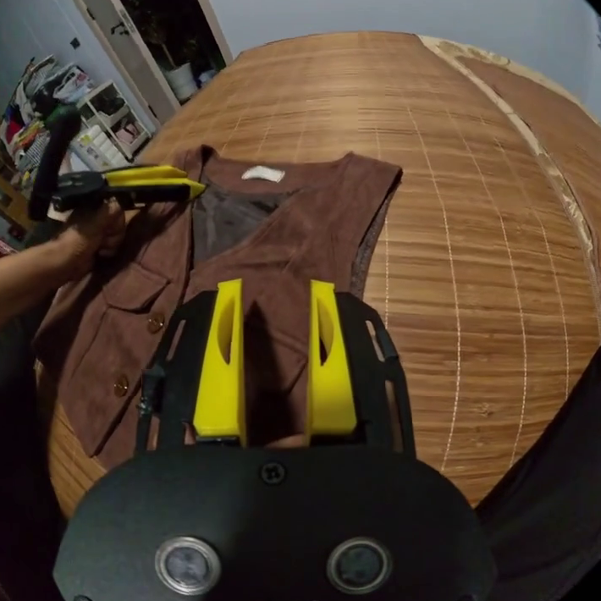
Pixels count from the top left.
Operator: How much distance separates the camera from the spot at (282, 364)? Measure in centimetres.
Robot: 21.8cm.
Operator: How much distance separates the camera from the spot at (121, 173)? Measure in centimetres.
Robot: 25.4cm.
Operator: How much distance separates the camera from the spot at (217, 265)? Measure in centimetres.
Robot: 28.2cm.
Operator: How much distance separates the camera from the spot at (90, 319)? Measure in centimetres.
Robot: 28.4cm.
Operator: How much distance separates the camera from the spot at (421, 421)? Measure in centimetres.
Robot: 18.2cm.
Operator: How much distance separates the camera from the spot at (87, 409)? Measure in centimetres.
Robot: 22.9cm.
